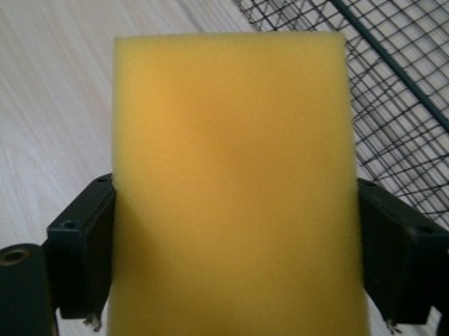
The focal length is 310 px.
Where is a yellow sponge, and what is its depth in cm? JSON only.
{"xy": [236, 238], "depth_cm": 7.9}
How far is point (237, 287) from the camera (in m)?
0.078
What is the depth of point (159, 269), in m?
0.079
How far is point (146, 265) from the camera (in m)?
0.080
